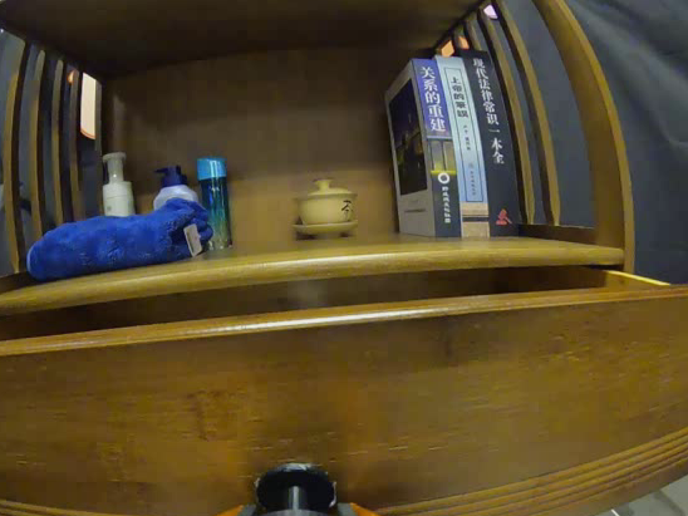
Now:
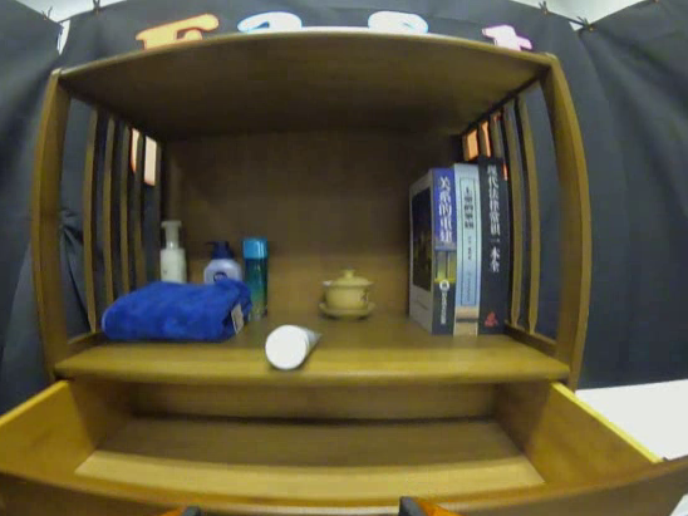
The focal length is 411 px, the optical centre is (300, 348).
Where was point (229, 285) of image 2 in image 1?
[180, 205]
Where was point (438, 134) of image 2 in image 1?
[410, 48]
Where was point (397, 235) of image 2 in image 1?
[376, 150]
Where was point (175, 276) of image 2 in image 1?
[120, 211]
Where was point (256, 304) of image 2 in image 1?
[218, 231]
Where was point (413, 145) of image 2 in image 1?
[383, 58]
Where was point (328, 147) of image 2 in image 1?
[288, 66]
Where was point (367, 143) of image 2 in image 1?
[331, 60]
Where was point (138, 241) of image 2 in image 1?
[75, 182]
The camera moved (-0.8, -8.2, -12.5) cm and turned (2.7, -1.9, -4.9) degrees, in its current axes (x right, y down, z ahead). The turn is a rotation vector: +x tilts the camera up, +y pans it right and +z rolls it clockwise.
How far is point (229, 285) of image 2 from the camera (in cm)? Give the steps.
Match in image 1: (180, 205)
Lens distortion: too large to triangulate
Depth ≈ 60.2 cm
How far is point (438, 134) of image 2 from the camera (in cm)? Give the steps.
Match in image 1: (410, 48)
Lens distortion: too large to triangulate
Depth ≈ 65.0 cm
